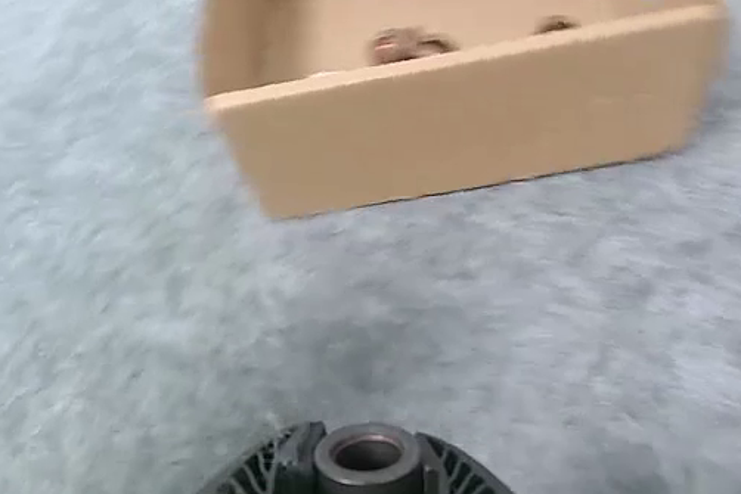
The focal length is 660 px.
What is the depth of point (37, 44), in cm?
39.3
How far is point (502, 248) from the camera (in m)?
0.275
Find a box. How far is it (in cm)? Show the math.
Position in the image: (328, 130)
Opposite edges: (207, 100), (704, 100)
Size in pixels = 704 − 207 = 497 px
Real size ≈ 18.7 cm
Depth = focal length × real size ÷ size in pixels = 660 × 18.7 ÷ 497 = 24.8 cm
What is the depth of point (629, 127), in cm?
26.8
